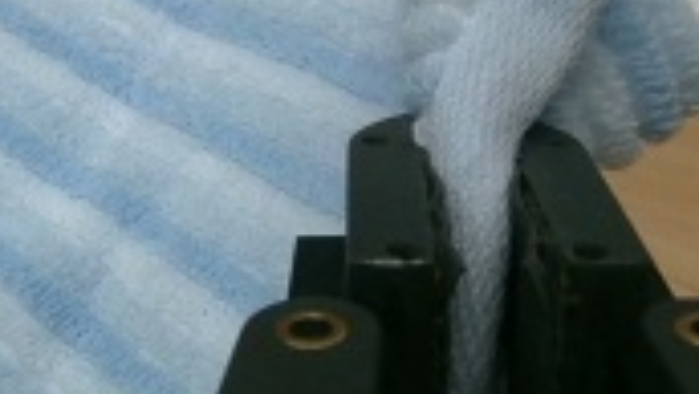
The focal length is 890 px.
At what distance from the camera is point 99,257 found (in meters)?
0.137

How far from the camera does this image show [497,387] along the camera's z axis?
94 mm

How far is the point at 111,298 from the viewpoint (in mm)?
131

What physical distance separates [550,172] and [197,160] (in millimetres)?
74

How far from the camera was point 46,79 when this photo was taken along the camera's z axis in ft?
0.534

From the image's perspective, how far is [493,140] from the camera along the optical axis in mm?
94

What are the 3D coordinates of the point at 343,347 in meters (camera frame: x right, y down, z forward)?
(0.000, 0.011, 0.069)

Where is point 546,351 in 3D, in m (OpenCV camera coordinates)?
(0.018, 0.014, 0.079)

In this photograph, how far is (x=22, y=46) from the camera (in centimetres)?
16.6

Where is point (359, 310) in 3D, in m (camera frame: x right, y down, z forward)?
(0.001, 0.009, 0.073)

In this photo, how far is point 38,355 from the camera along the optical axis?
0.124 metres

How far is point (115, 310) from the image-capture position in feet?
0.424

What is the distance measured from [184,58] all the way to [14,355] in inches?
2.52

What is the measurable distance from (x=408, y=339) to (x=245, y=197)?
2.59 inches

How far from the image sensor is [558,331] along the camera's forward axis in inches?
3.01
